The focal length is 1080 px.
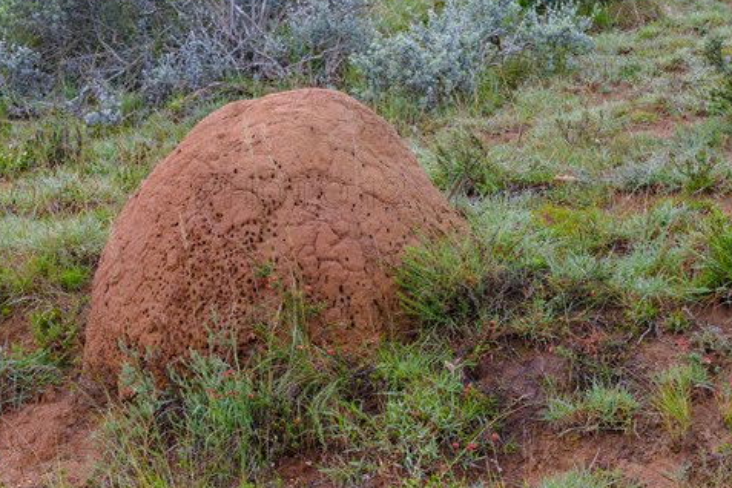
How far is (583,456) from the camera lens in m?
3.81

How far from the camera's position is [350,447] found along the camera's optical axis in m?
3.90

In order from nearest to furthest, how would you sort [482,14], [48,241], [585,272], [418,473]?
[418,473] < [585,272] < [48,241] < [482,14]

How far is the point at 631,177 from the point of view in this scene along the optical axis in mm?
5713

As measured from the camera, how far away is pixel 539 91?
287 inches

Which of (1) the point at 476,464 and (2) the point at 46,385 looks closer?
(1) the point at 476,464

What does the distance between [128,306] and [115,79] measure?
410 cm

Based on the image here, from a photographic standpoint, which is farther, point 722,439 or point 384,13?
point 384,13

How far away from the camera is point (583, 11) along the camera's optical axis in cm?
902

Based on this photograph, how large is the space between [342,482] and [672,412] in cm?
119

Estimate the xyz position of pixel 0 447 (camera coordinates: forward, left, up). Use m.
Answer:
(4.37, 1.49, -0.83)

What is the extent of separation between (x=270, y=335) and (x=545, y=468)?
113cm

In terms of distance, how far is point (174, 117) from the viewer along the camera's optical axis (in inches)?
291

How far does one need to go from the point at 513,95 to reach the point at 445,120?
0.58 meters

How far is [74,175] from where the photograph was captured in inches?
251

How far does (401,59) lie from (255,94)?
3.41 ft

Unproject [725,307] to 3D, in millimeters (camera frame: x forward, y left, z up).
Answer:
(4383, -1453, -258)

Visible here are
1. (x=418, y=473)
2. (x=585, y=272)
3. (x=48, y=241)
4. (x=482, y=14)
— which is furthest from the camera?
(x=482, y=14)

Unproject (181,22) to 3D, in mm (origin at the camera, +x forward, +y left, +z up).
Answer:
(8397, 1445, 1740)

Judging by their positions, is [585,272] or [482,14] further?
[482,14]

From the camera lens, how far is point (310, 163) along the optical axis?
14.5 ft

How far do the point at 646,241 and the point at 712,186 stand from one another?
914mm

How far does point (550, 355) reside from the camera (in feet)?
13.9
